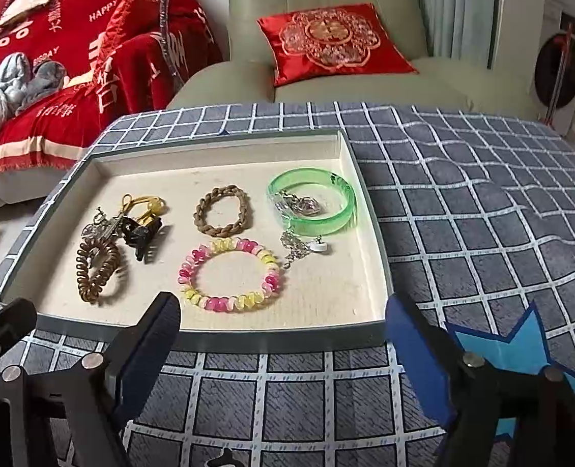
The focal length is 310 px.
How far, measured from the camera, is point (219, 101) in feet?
2.073

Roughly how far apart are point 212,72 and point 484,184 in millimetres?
736

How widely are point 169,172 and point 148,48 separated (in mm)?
660

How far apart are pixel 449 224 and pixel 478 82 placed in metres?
0.724

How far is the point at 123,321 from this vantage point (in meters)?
0.197

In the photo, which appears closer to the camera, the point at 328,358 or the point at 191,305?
the point at 328,358

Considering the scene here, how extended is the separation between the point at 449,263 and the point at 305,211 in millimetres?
125

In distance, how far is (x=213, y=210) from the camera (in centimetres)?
27.2

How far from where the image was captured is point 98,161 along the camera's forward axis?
313 millimetres

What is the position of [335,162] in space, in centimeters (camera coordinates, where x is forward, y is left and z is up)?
(31.6, -5.0, 7.4)

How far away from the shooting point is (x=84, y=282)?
8.23 inches

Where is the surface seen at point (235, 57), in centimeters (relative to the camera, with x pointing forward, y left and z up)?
(101.9, 19.0, 64.9)

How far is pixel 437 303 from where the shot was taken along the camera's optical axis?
19.6 cm

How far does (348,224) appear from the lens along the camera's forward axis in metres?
0.251

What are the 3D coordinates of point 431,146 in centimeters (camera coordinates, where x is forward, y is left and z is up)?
(33.5, -17.2, 10.1)

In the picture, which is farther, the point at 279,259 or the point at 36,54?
the point at 36,54

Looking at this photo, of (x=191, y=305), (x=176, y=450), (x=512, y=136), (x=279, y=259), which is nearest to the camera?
(x=176, y=450)

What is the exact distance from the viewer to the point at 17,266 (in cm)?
19.3

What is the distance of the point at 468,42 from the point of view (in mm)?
845

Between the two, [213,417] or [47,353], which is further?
[47,353]

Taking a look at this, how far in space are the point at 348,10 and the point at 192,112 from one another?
2.534 ft

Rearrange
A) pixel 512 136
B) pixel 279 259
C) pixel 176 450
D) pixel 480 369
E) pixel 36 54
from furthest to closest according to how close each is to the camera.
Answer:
pixel 36 54 > pixel 512 136 > pixel 279 259 > pixel 176 450 > pixel 480 369

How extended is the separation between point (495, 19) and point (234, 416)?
133.3cm
